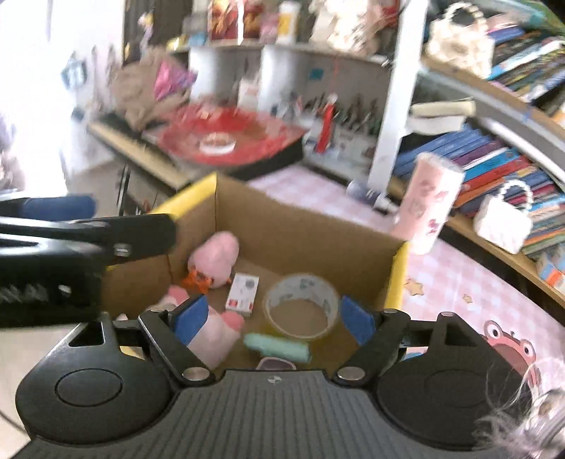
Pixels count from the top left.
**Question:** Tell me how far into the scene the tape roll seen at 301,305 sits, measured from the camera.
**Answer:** Roughly 32 centimeters.

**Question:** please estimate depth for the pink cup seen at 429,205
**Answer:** 36 centimeters or so.

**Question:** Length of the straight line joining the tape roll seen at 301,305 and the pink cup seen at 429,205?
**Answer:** Looks like 25 centimeters.

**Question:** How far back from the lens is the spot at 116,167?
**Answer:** Roughly 215 centimeters from the viewpoint.

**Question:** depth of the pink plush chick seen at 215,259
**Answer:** Roughly 30 centimeters.

